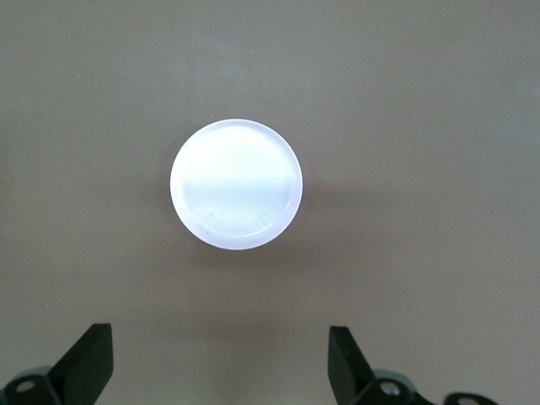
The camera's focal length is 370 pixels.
In the gripper frame, how far must I translate up or down so I'm aligned with the white plate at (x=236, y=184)? Offset is 1.5 in up.
Work out how far the white plate is from the camera's viewpoint. The white plate sits about 20.8 in away.
